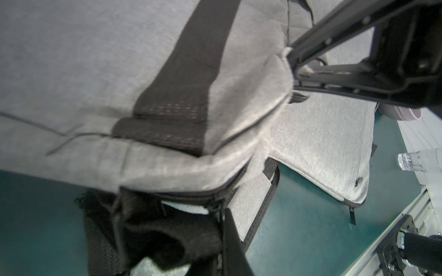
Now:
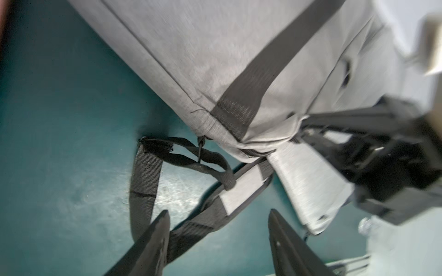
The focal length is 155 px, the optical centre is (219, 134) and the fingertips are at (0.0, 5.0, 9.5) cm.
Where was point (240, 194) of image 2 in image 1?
[249, 207]
